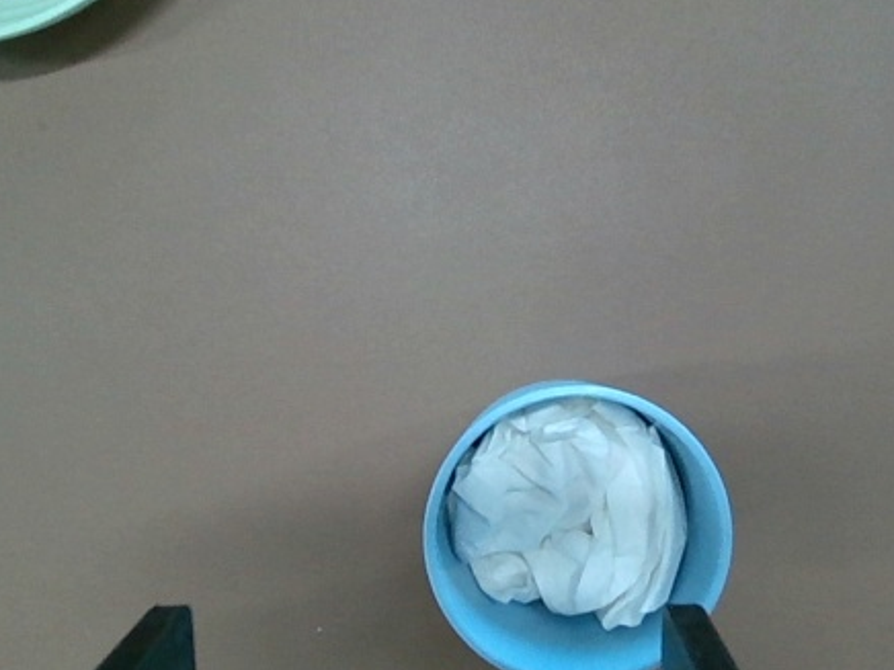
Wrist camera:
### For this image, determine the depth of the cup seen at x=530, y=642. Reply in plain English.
Looking through the camera, the cup seen at x=530, y=642 is about 8.8 in away.

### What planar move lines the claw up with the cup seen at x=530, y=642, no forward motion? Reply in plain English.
In the plane normal to the approach direction, the tool must move to align with the cup seen at x=530, y=642 by 1.0 in to the right and 1.3 in down.

